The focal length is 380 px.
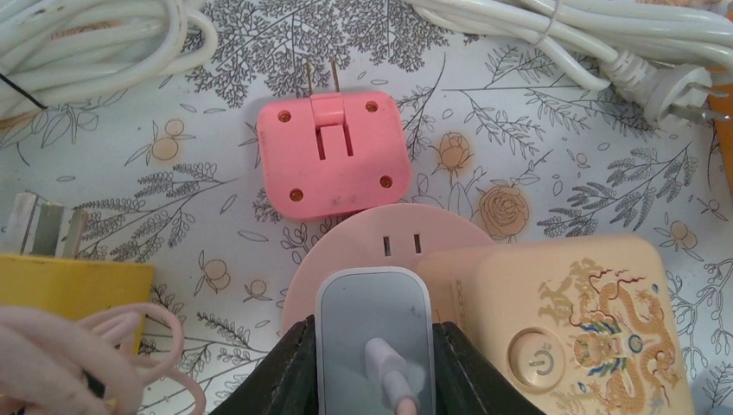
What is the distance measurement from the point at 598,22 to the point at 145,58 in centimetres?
21.1

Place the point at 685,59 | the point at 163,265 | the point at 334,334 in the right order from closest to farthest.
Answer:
the point at 334,334, the point at 163,265, the point at 685,59

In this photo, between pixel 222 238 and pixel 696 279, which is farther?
pixel 696 279

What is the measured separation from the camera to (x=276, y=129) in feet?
0.539

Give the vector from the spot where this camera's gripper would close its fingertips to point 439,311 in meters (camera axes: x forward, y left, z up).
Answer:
(0.023, -0.021, 0.001)

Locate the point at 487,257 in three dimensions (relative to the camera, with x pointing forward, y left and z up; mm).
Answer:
(95, -30, -13)

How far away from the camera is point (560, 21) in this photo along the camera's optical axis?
182mm

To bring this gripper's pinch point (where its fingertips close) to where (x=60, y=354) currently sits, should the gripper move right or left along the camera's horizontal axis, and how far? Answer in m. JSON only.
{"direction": "left", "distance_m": 0.063}

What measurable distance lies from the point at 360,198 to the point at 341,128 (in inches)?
1.30

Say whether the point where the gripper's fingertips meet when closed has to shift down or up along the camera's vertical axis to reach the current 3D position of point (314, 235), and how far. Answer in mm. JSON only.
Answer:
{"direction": "up", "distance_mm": 21}

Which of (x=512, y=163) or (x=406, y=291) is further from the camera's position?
(x=512, y=163)

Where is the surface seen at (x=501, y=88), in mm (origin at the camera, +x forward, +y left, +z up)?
(204, -73, 64)

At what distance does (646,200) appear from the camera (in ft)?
0.673

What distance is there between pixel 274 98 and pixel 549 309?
0.494 feet

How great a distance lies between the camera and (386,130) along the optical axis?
0.565ft

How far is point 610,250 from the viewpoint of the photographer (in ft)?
0.324

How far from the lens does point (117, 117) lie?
0.171 metres

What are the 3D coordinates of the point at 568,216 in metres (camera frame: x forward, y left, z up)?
(0.196, -0.106, -0.005)

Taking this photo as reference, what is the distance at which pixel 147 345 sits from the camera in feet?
0.514

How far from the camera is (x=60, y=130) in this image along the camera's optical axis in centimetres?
16.6

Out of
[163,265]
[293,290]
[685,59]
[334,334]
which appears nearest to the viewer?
[334,334]

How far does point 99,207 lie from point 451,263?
0.153 meters

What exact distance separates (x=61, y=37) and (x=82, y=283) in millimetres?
102

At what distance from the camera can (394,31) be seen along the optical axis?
7.87 inches

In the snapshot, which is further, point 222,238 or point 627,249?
point 222,238

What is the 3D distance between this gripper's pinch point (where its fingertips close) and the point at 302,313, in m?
0.042

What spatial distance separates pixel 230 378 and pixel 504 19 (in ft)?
0.678
